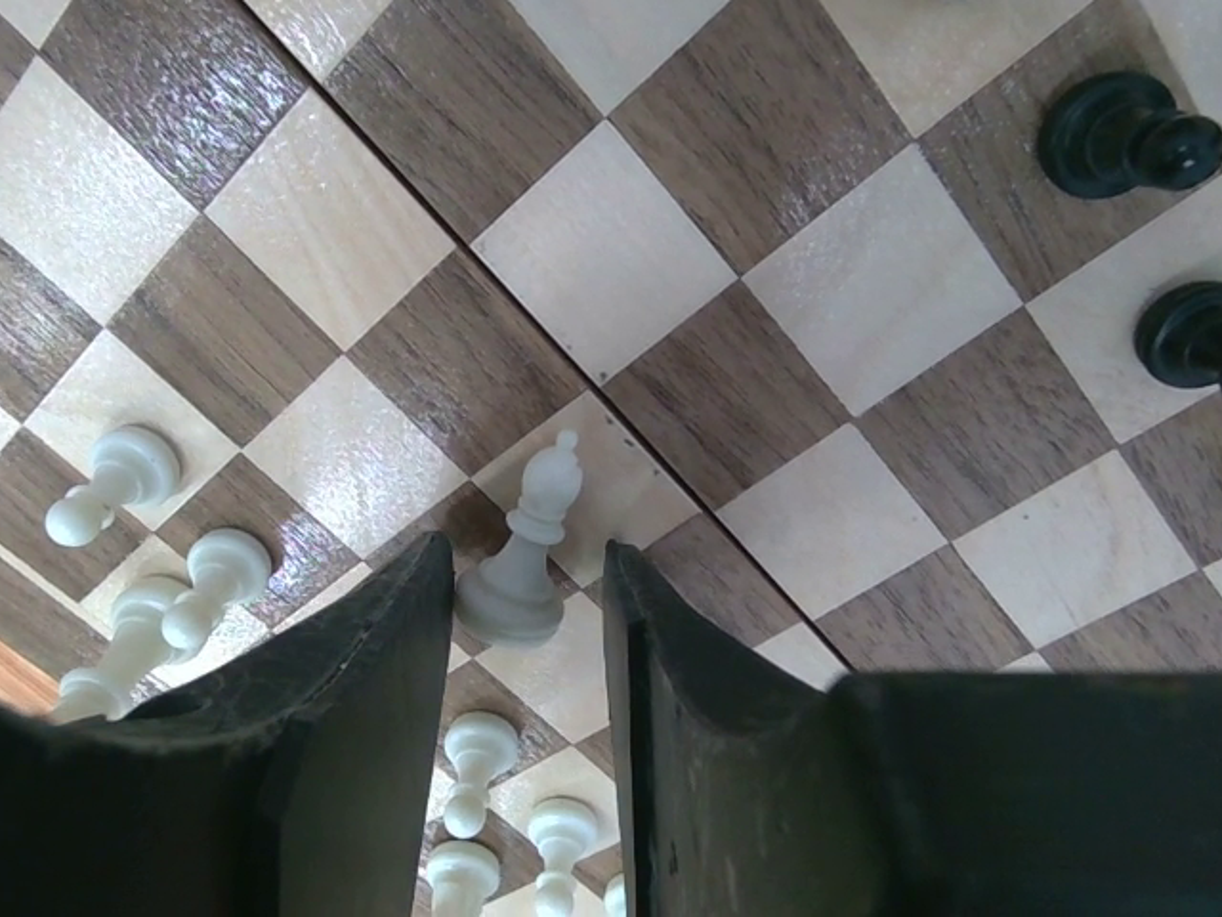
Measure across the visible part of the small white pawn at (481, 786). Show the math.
Physical span ≈ 2.3 cm
Edges: (481, 711), (481, 830)
Span in pixels = 830 - 711 = 119 px
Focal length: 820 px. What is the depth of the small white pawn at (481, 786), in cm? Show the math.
Depth = focal length × physical span / span in pixels = 820 × 2.3 / 119 = 15.8 cm
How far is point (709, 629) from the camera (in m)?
0.098
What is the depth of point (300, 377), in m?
0.141
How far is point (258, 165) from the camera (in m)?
0.124
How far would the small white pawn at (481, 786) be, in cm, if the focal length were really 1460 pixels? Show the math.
Depth = focal length × physical span / span in pixels = 1460 × 2.3 / 119 = 28.2 cm
